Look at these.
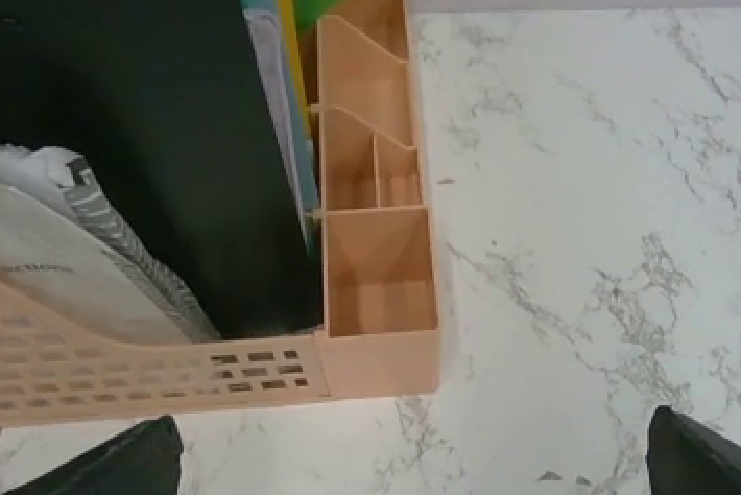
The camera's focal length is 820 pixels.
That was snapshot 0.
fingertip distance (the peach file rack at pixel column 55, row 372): 14.6 inches
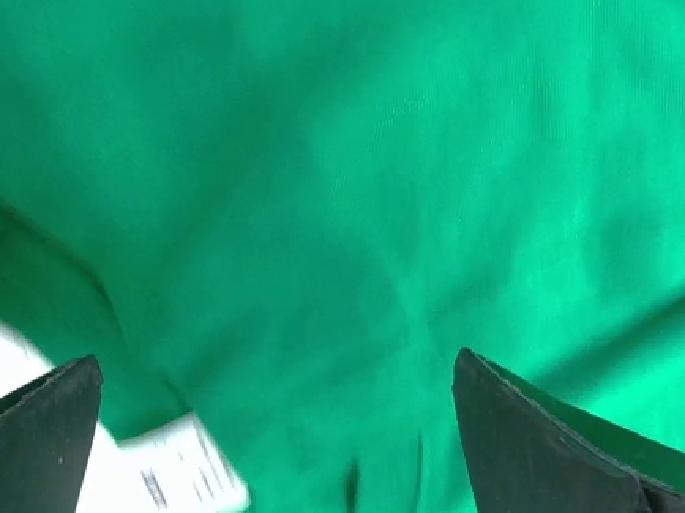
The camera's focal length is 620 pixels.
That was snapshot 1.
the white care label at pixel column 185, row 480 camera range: 7.3 inches
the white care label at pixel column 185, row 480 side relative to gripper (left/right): left
